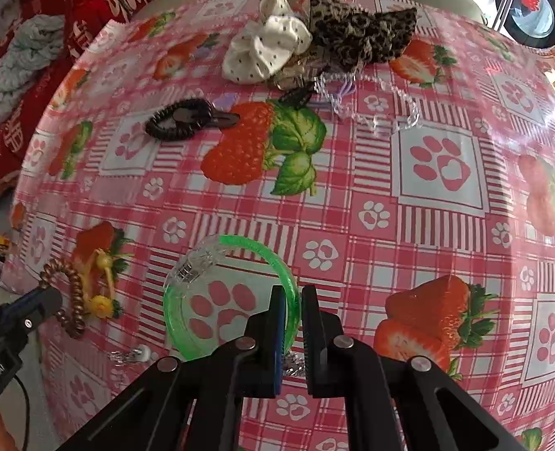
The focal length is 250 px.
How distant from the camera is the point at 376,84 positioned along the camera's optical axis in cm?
17.4

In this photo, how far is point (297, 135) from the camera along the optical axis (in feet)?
0.555

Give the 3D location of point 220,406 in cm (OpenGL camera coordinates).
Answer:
(-1.4, -4.2, -4.7)

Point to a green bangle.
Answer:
(253, 243)

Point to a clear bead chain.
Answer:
[380, 113]

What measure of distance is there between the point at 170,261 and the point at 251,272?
2.25 inches

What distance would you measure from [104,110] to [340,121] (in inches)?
10.55

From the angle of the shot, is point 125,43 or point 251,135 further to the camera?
point 125,43

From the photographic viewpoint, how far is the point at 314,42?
0.581 ft

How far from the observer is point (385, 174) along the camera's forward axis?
151 mm

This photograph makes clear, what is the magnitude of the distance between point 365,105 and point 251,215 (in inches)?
4.64

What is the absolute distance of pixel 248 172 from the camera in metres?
0.166

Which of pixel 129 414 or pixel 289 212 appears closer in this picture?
pixel 129 414

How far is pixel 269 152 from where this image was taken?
168 mm

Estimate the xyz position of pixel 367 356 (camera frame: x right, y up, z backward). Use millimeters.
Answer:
(26, -38, -63)

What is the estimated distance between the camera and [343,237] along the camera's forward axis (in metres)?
0.144

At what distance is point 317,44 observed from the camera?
0.587 feet

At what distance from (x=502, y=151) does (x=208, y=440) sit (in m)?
0.247

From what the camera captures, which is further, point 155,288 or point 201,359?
point 155,288
